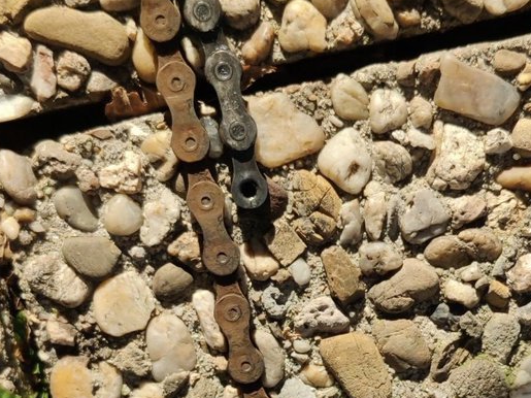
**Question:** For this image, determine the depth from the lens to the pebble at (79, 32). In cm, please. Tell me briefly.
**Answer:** Looks like 22.3 centimetres.

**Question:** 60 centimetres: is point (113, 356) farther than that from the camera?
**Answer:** no

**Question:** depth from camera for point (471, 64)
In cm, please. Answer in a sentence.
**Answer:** It's 22.4 centimetres away.

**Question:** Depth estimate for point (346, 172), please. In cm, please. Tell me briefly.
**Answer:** 22.9 centimetres from the camera.

